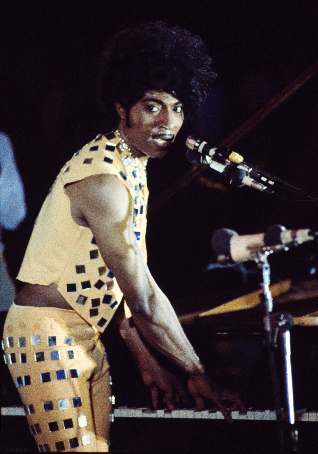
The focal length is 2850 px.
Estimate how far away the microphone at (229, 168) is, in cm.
622.3
